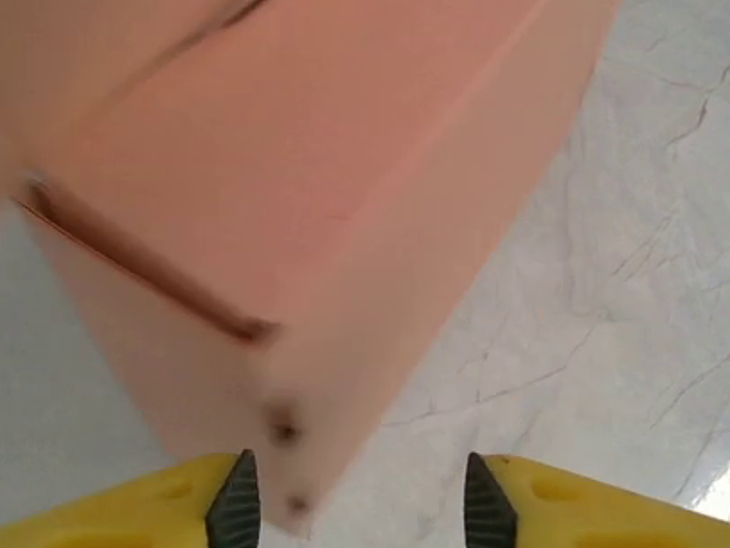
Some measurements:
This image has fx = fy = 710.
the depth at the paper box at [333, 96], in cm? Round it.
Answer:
Approximately 11 centimeters
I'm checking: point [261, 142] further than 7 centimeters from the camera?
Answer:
Yes
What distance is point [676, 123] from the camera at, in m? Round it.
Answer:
Approximately 0.25 meters
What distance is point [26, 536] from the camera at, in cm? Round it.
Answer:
Approximately 7 centimeters
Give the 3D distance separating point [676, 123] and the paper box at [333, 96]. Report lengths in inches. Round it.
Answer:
Approximately 7 inches
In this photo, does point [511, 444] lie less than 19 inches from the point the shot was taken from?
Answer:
Yes
